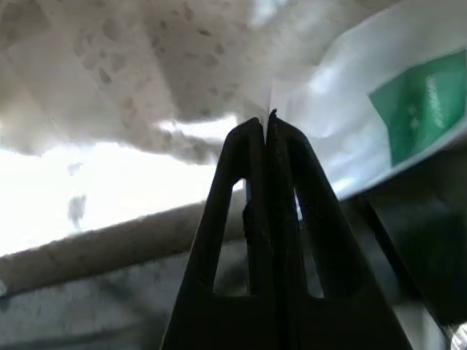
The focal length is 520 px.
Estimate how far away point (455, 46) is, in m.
0.150
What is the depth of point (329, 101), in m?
0.152
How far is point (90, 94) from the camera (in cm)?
14.5
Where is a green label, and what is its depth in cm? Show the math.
Position in the image: (416, 106)
Edge pixels: (406, 69), (445, 134)
Span in pixels = √((445 - 406)² + (134 - 69)²) = 76 px
True span ≈ 2.4 cm
Distance from the camera = focal length · true span / span in pixels = 520 · 2.4 / 76 = 16.4 cm
